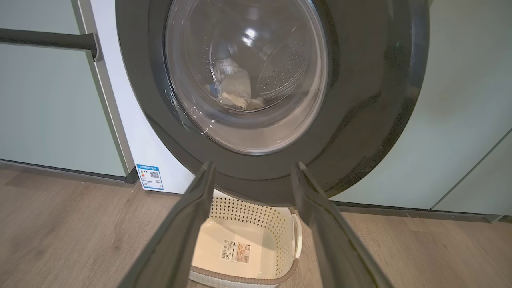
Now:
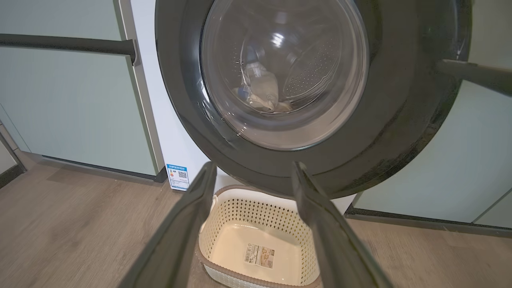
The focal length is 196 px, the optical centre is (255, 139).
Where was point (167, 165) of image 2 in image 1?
[137, 166]
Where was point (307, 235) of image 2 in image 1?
[281, 228]
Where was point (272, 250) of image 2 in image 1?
[248, 245]
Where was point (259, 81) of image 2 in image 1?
[231, 78]
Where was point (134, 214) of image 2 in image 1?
[103, 217]
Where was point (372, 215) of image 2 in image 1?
[342, 205]
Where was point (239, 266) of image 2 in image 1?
[214, 264]
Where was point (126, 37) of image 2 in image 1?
[85, 31]
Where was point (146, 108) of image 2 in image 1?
[111, 106]
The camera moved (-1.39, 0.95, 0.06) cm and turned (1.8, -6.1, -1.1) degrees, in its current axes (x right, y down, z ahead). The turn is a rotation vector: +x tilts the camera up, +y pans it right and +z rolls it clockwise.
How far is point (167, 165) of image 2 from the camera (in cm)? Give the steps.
In image 1: (137, 166)
Lens distortion: small
With the camera's turn undone = (137, 166) rotated by (-1.8, 6.1, 1.1) degrees = (163, 169)
Parallax in x = 163 − 167 = -4 px, too small to triangulate
Estimated depth ≈ 60.1 cm
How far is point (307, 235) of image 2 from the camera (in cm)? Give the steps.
In image 1: (281, 228)
Lens distortion: small
With the camera's turn undone = (281, 228) rotated by (-1.8, 6.1, 1.1) degrees = (301, 238)
Parallax in x = 301 − 307 = -6 px, too small to triangulate
Estimated depth ≈ 52.8 cm
